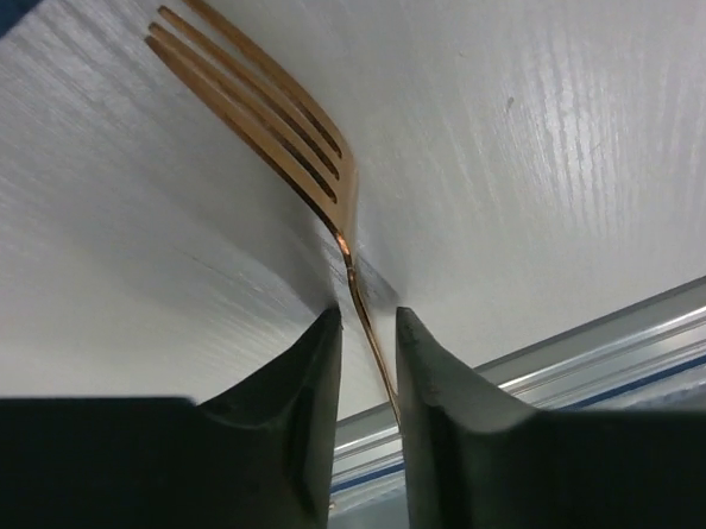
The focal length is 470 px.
**I'm checking: the surface at (83, 332) further than 23 centimetres from the camera? (Y/N)**
N

**Distance of the copper fork at (336, 200) from the lens?**
9.2 centimetres

**Who is nearer to the camera, the surface at (260, 111) or the surface at (257, 337)?**
The surface at (260, 111)

**In terms of distance to the camera, which is greater: the surface at (649, 49) or the surface at (194, 285)?**
The surface at (194, 285)

**In this photo, does the surface at (128, 8) lie less than 3 centimetres from the point the shot was taken from? (Y/N)**
N

**Give the depth of the surface at (470, 42) relative to the camera.**
8.4 centimetres

